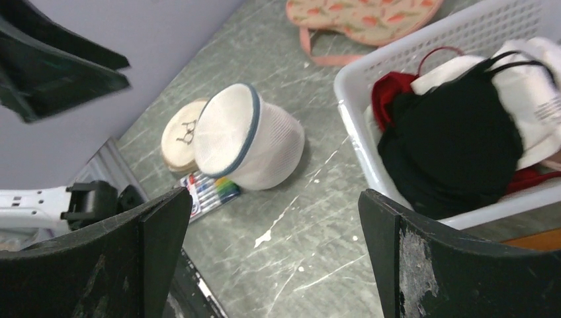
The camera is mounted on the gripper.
required lateral move for the white basket near column 495, row 21 = right
fingers to the white basket near column 495, row 21 forward along the gripper's axis (metres) = 0.313
